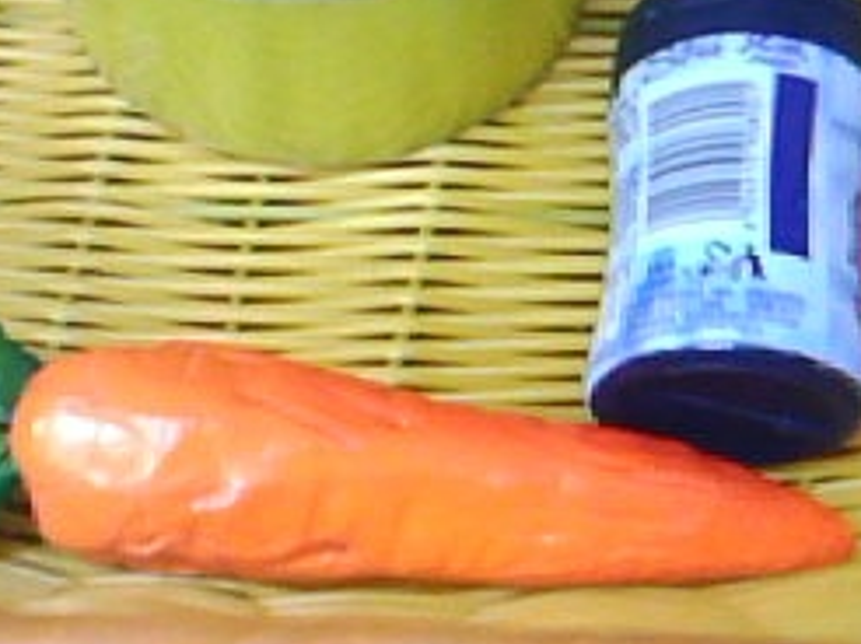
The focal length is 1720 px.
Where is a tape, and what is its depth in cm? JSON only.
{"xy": [355, 36], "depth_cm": 30.4}
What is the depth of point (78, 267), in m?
0.331
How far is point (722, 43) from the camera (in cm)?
29.4
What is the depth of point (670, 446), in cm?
29.3
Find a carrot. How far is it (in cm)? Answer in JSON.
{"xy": [169, 456], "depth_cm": 27.4}
